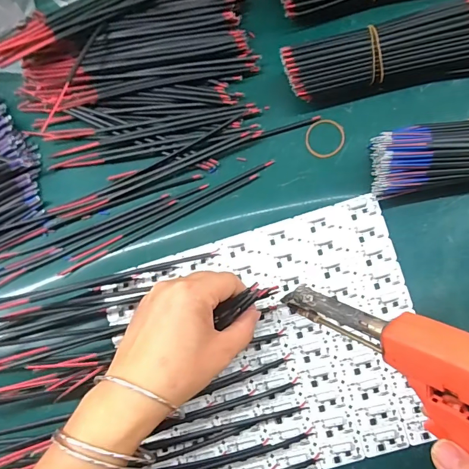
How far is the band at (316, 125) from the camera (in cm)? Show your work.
Edges: (304, 138), (345, 138)
Actual span ≈ 3.5 cm
Apparent span = 345 - 304 = 41 px
Focal length ≈ 400 px
Depth = focal length * actual span / apparent span = 400 * 3.5 / 41 = 34.1 cm
